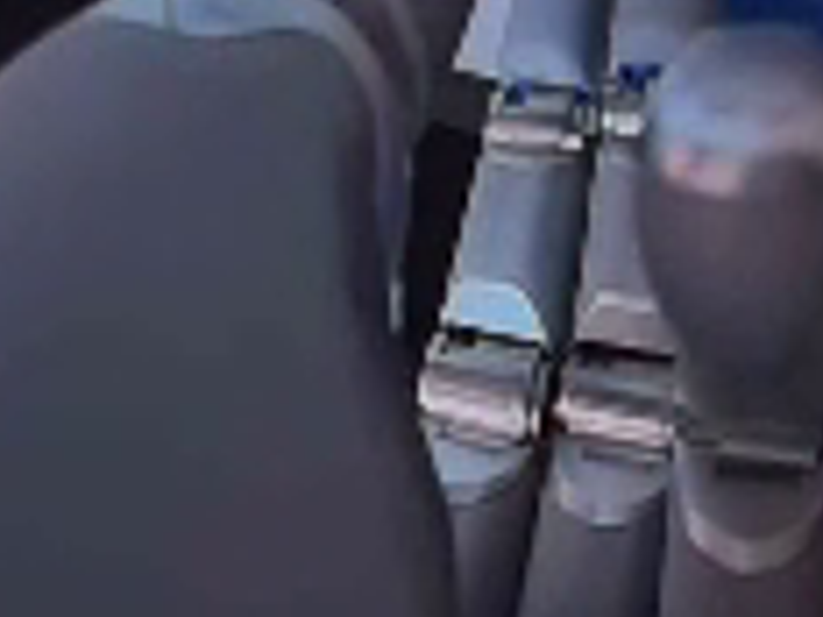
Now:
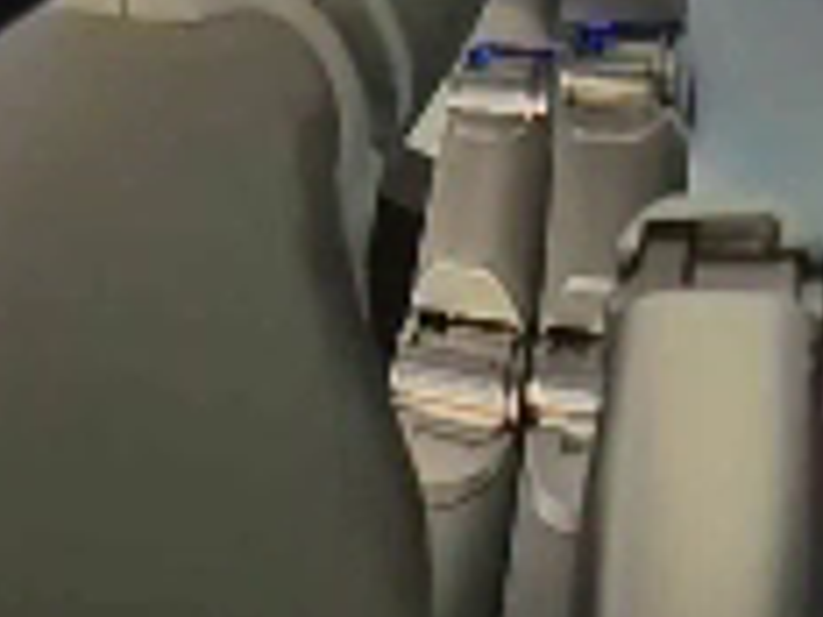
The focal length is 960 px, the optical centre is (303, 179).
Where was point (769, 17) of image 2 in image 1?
out of view
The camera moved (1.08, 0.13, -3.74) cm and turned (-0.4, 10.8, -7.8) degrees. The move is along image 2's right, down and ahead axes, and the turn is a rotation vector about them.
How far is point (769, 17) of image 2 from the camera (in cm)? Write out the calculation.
Same point in image 1: out of view, so can't triangulate
Depth ~ 14.1 cm
